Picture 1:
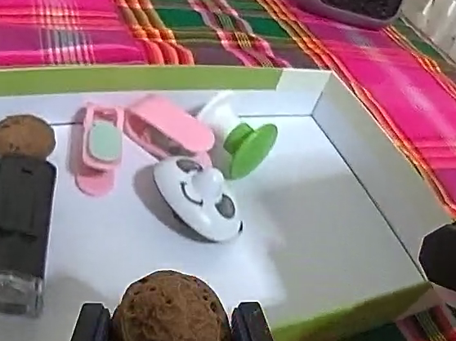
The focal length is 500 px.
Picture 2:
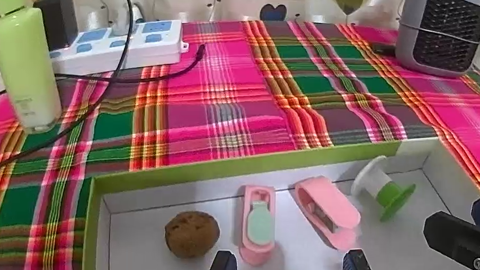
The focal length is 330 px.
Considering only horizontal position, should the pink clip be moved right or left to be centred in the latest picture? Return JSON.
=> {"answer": "left"}
